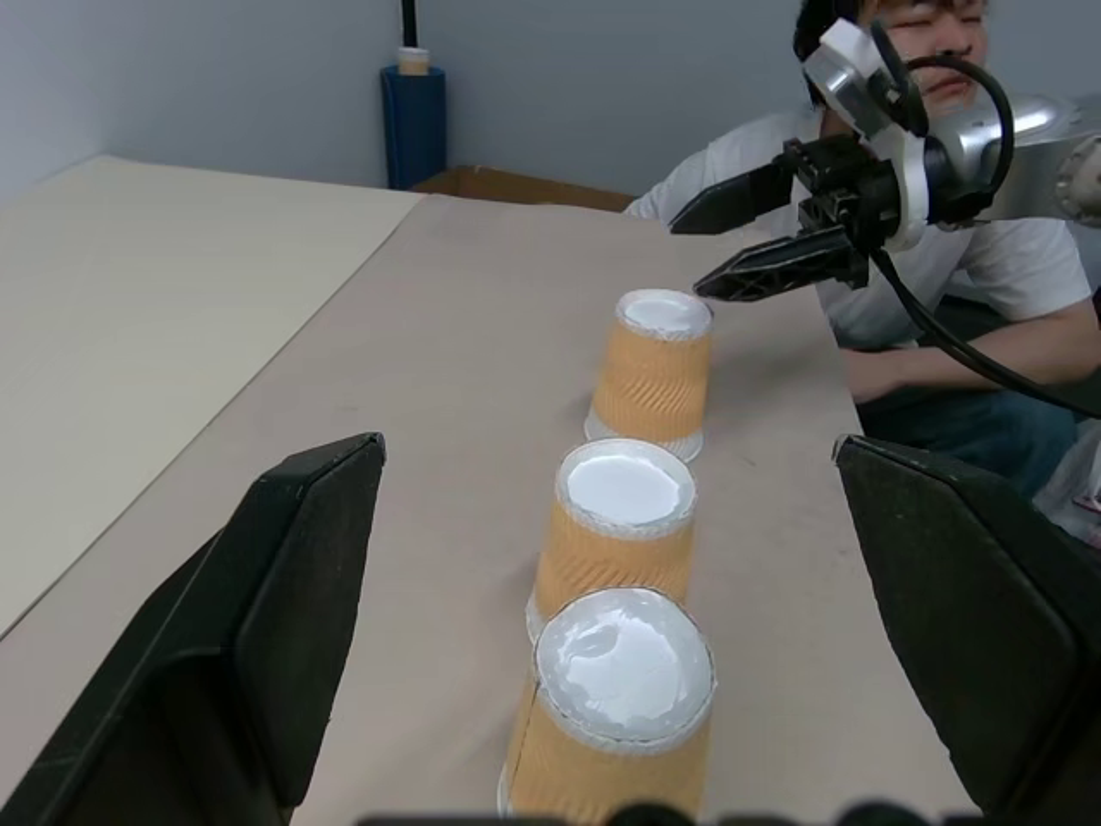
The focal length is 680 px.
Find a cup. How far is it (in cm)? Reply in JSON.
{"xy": [651, 391], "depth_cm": 36.3}
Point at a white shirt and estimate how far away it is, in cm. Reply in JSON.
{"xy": [1022, 262], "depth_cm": 81.0}
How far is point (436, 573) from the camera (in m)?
0.313
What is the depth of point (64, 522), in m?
0.327
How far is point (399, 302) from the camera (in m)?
0.521
